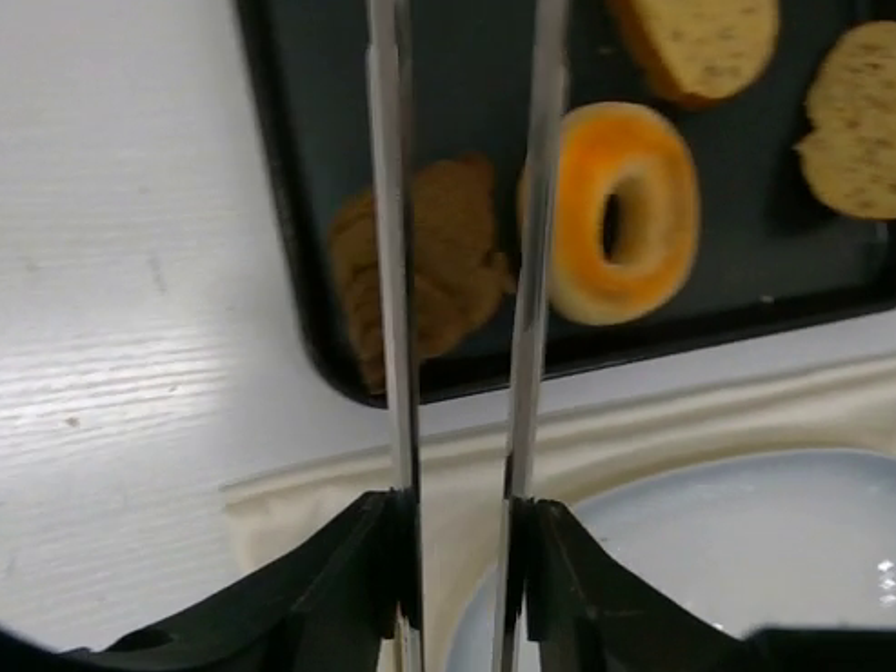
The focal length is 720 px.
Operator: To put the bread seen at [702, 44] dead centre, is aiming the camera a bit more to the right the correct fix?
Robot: Yes.
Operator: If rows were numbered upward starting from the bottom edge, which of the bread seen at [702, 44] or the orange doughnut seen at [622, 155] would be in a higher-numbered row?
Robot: The bread.
